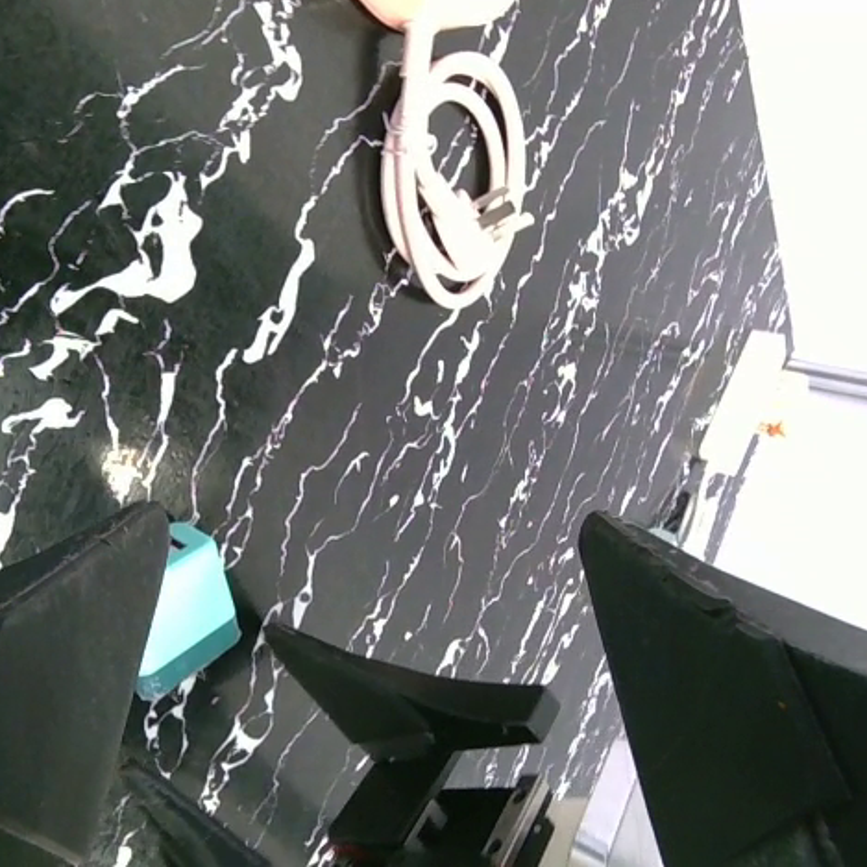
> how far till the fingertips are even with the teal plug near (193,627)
Approximately 2.4 centimeters.
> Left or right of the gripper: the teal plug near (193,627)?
Left.
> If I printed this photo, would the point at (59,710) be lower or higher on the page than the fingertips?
Lower.
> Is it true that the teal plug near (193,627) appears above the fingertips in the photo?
No.
